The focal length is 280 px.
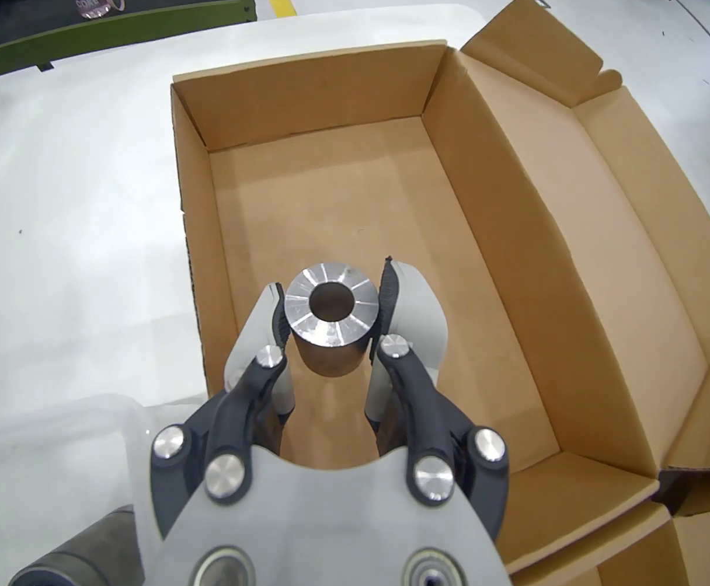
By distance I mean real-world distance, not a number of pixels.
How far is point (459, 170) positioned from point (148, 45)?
1.150 ft

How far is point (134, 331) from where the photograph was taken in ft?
0.632

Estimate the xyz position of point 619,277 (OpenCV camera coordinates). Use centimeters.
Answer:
(17.3, -1.0, 17.8)

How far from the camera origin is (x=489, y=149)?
196mm

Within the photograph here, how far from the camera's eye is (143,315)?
196mm

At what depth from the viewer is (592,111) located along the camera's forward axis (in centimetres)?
29.0

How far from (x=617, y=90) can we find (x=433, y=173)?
255 mm

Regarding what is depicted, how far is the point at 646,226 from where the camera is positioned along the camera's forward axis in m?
0.265

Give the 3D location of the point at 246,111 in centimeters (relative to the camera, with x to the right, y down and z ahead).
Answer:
(-8.5, -14.3, 20.6)

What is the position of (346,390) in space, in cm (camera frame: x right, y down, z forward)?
(-0.7, 6.6, 19.3)

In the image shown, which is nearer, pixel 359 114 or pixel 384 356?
pixel 384 356

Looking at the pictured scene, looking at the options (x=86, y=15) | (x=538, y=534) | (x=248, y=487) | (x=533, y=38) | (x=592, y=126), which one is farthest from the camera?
(x=86, y=15)

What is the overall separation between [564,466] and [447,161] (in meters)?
0.243

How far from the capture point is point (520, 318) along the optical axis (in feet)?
0.676

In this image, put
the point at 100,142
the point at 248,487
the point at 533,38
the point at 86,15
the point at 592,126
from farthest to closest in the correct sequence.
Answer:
1. the point at 86,15
2. the point at 592,126
3. the point at 100,142
4. the point at 533,38
5. the point at 248,487

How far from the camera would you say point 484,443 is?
70mm

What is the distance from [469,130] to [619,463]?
23.9cm

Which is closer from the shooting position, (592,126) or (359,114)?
(359,114)

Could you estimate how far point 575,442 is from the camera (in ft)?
0.597

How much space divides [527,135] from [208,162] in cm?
25.3

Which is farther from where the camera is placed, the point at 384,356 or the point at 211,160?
the point at 211,160

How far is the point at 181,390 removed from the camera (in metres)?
0.186

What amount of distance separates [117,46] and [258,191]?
654 mm
